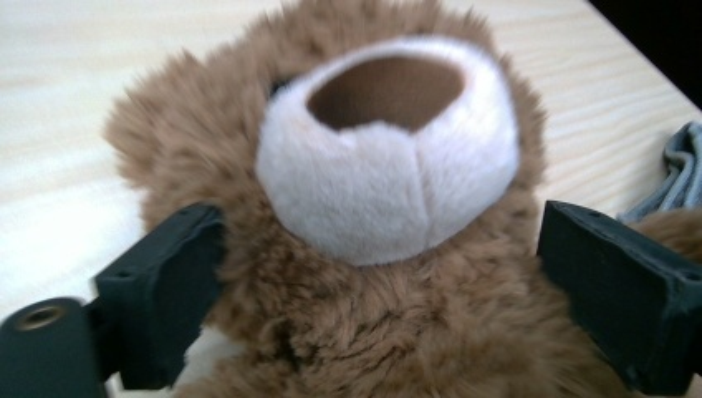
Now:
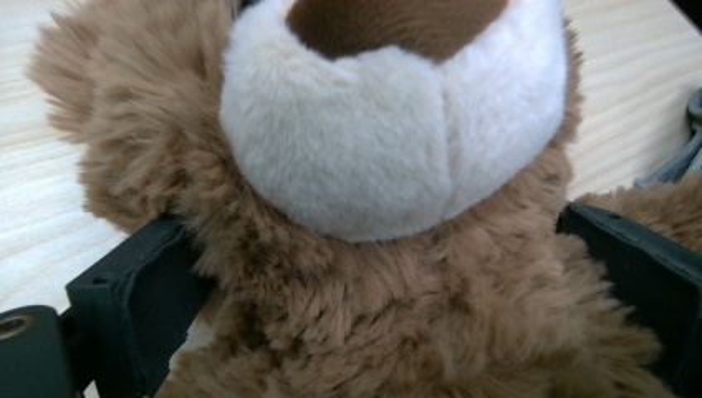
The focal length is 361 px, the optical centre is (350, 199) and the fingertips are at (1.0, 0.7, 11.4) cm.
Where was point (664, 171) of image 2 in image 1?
[643, 206]
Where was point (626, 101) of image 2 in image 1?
[608, 145]
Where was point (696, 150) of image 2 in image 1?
[669, 187]
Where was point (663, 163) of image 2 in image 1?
[641, 199]
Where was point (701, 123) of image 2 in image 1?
[674, 165]
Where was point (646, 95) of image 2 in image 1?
[626, 140]
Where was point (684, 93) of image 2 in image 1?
[661, 138]
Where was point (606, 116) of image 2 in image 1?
[591, 158]
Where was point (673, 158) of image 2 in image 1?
[650, 195]
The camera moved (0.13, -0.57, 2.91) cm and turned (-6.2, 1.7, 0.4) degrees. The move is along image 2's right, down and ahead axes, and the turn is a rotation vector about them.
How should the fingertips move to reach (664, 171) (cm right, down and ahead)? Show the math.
Same point in image 1: (643, 206)
Lens distortion: small
Without the rotation = (643, 206) rotated by (6.2, -1.7, -0.4) degrees = (627, 165)
Disparity in x = 627 − 664 = -37 px
Pixels from centre = 627 − 350 = 277 px
Depth = (focal length × move right − pixels from centre × move ahead) ÷ disparity = (361 × 0.13 − 277 × 2.91) ÷ (-37) = (46.93 − 806.07) ÷ (-37) = -759.14 ÷ (-37) = 20.5 cm
Right of the camera ≈ 18.1 cm
Down from the camera ≈ -1.6 cm
From the fingertips = (right, down, depth) − fingertips = (18.1, -1.6, 20.5) − (1.0, 0.7, 11.4) = (17.1, -2.3, 9.1) cm
If I closed now, would that point be between the fingertips? no
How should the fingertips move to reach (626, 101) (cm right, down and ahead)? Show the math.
Same point in image 1: (608, 145)
Lens distortion: small
Without the rotation = (608, 145) rotated by (6.2, -1.7, -0.4) degrees = (597, 104)
Disparity in x = 597 − 626 = -29 px
Pixels from centre = 597 − 350 = 247 px
Depth = (focal length × move right − pixels from centre × move ahead) ÷ disparity = (361 × 0.13 − 247 × 2.91) ÷ (-29) = (46.93 − 718.77) ÷ (-29) = -671.84 ÷ (-29) = 23.2 cm
Right of the camera ≈ 18.0 cm
Down from the camera ≈ -6.3 cm
From the fingertips = (right, down, depth) − fingertips = (18.0, -6.3, 23.2) − (1.0, 0.7, 11.4) = (17.0, -7.0, 11.8) cm
If I closed now, would that point be between the fingertips? no
